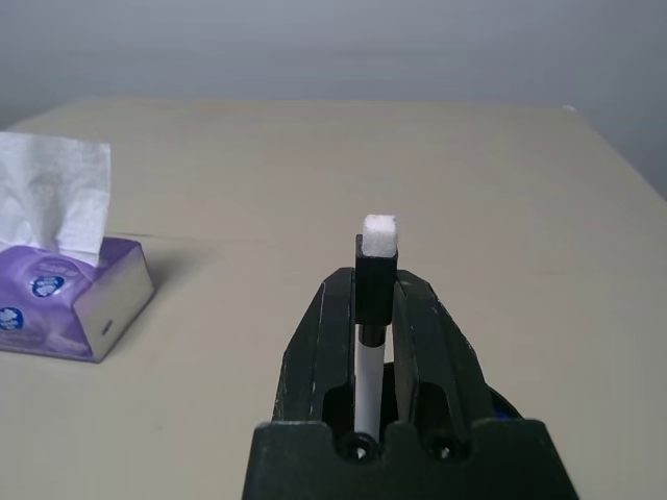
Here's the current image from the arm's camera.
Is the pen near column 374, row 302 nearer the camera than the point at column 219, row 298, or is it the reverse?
the pen near column 374, row 302
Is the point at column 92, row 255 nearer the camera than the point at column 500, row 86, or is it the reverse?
the point at column 92, row 255
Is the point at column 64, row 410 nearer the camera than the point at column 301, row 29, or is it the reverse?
the point at column 64, row 410
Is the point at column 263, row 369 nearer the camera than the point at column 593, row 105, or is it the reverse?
the point at column 263, row 369
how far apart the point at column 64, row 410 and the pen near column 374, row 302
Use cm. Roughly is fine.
about 29 cm
